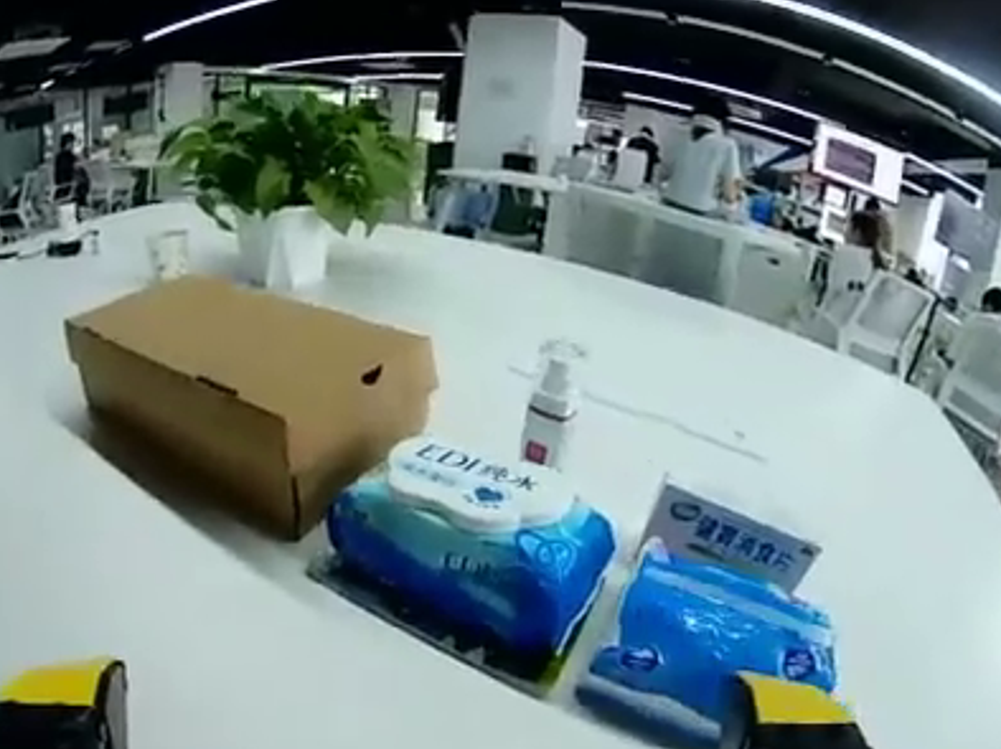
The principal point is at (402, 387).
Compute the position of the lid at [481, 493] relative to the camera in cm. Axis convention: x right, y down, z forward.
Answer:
(2.9, 3.5, 27.5)
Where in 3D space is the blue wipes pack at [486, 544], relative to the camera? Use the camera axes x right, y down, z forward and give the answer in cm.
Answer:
(3.0, 5.8, 25.7)
